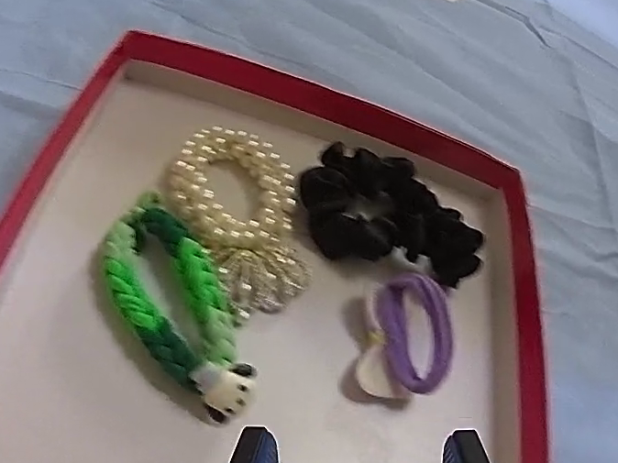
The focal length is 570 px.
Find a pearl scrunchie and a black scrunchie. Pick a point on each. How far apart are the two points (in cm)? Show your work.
Pearl scrunchie: pixel (259, 271), depth ≈ 22.0 cm
Black scrunchie: pixel (413, 222), depth ≈ 24.1 cm
Difference in the image plane ≈ 6.6 cm
Depth difference = 24.1 − 22.0 = 2.1 cm
Total distance = √(difference in the image plane² + depth difference²) = √(6.6² + 2.1²) = 6.9 cm
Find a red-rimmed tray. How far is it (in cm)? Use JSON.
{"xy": [41, 449], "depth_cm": 16.1}
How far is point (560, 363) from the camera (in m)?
0.271
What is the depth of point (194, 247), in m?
0.202
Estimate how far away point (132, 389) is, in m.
0.184
